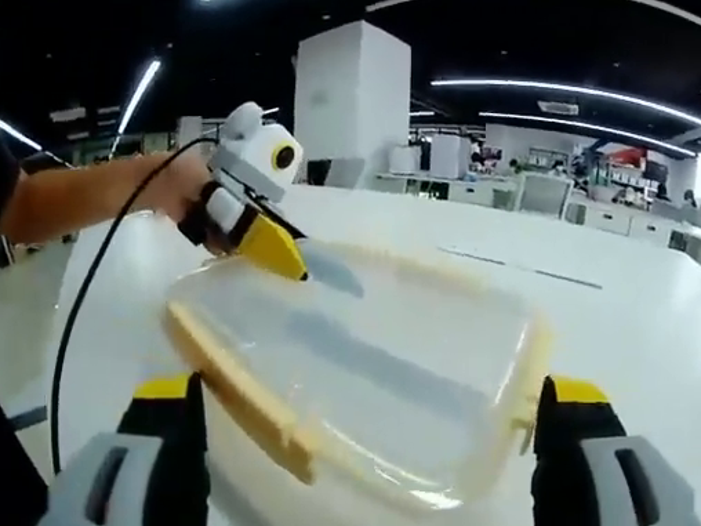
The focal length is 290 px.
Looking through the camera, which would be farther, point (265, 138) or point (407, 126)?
point (407, 126)

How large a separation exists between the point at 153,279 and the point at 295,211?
1.687 feet

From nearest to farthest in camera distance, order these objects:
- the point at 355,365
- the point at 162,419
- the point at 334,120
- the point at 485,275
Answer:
the point at 162,419 < the point at 355,365 < the point at 485,275 < the point at 334,120

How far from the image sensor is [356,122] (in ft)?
9.326

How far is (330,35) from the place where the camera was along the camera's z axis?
2.741m

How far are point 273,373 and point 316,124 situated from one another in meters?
3.472

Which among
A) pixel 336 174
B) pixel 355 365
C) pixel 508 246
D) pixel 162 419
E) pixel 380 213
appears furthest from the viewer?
pixel 336 174

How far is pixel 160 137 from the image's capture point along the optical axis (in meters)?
4.826

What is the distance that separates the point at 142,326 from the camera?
24.5cm

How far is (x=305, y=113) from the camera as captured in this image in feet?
10.714

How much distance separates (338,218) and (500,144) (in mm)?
6024

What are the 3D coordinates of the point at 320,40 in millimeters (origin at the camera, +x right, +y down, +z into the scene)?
(-423, -2755, 2841)

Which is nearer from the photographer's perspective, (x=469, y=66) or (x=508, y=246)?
(x=508, y=246)

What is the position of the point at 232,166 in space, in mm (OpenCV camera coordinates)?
(-104, -83, 231)

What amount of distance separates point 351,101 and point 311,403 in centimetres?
322.2

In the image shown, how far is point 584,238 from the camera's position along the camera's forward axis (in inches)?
23.89

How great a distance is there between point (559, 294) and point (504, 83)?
491.4 cm

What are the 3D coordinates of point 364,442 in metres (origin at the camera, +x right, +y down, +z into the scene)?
(0.007, 0.105, 0.147)

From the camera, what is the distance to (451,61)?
3509 millimetres

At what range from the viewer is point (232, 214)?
0.181 meters

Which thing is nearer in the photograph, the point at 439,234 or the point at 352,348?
the point at 352,348

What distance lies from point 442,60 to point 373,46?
1.539 metres

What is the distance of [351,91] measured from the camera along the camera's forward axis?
2788mm
